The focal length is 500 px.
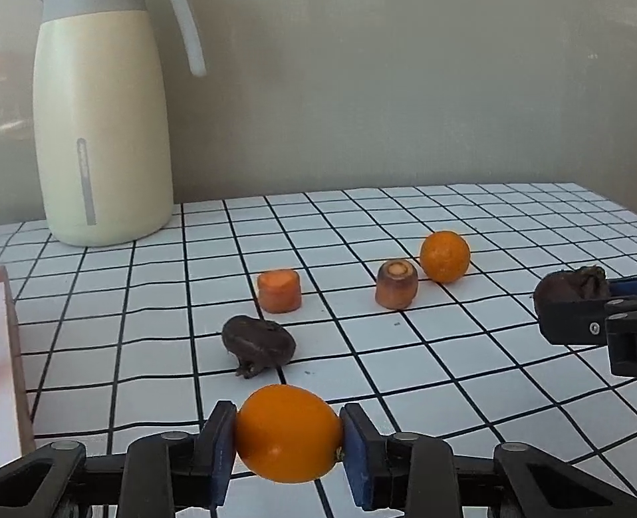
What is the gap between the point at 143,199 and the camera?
1.436 feet

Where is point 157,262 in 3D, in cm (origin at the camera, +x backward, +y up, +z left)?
(-40.4, -0.2, 13.5)

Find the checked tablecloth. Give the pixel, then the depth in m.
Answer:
(490,368), 0.279 m

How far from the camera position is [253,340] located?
10.37 inches

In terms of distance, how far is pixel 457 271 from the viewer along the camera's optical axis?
368 millimetres

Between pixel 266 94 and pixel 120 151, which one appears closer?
pixel 120 151

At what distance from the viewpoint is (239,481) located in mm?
201

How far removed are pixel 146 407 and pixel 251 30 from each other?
0.437 m

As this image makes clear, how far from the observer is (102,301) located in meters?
0.342

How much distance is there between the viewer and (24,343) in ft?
0.944

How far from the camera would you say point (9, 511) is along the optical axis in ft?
0.198

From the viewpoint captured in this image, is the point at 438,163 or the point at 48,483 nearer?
the point at 48,483

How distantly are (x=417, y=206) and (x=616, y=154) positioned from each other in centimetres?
44.2

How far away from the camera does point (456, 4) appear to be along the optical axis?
563 millimetres

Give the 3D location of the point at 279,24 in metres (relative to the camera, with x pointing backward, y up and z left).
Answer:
(-0.525, 0.269, 0.041)

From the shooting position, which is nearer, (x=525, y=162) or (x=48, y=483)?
(x=48, y=483)

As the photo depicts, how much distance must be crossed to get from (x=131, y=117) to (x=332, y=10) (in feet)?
0.905

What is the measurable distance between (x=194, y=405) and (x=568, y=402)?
20.7 centimetres
